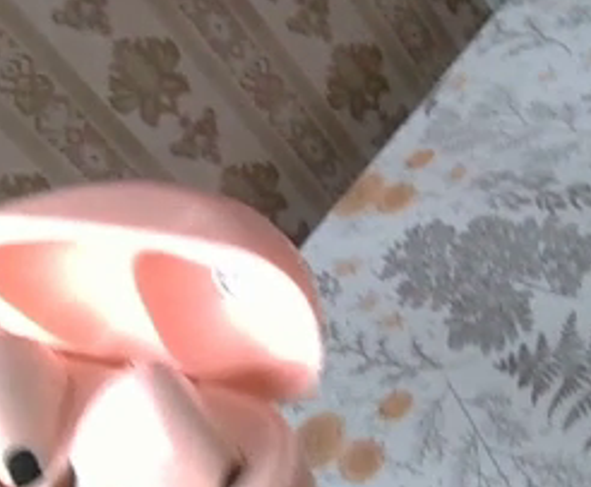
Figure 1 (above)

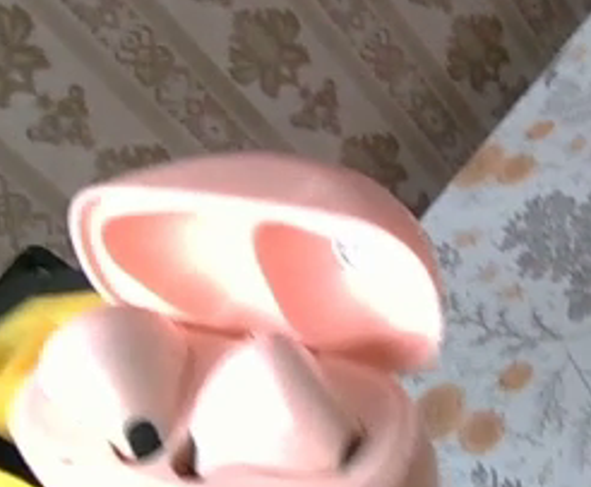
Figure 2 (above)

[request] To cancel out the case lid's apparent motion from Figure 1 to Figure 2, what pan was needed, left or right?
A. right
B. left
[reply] A.
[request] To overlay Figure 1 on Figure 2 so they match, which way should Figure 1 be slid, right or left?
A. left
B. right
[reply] B.
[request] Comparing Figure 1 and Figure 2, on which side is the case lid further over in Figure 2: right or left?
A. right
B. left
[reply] A.
